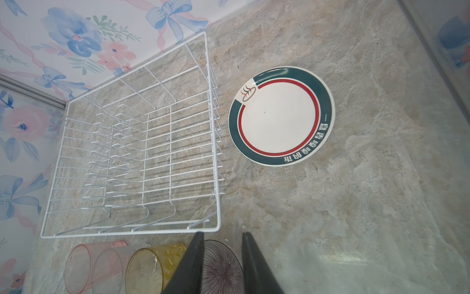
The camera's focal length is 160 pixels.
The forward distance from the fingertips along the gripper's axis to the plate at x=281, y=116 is 9.2 inches.
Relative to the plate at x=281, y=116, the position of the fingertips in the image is lower.
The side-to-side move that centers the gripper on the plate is 4.5 inches right.
